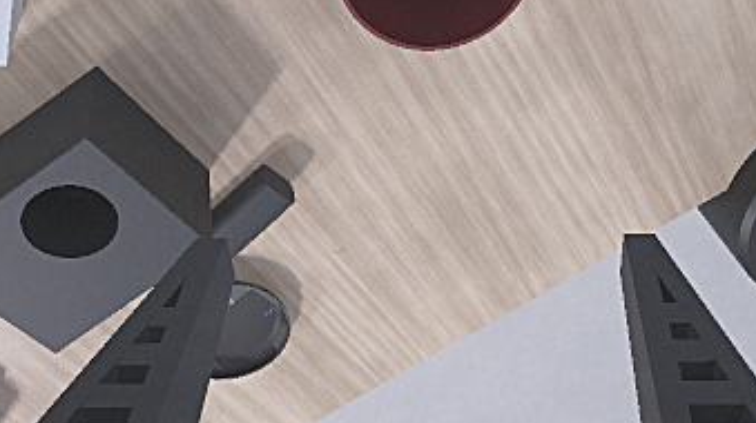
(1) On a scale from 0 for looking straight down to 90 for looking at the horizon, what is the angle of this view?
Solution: 38 deg
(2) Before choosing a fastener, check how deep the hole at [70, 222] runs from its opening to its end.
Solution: 33 mm
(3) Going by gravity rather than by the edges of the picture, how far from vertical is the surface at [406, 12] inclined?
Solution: 7 deg
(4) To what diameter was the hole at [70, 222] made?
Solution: 28 mm
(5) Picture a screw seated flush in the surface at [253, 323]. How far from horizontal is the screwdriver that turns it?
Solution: 90 deg
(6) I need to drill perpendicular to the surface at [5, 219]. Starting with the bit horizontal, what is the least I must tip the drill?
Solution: 90 deg
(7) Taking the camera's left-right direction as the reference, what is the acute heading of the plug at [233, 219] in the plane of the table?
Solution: 43 deg
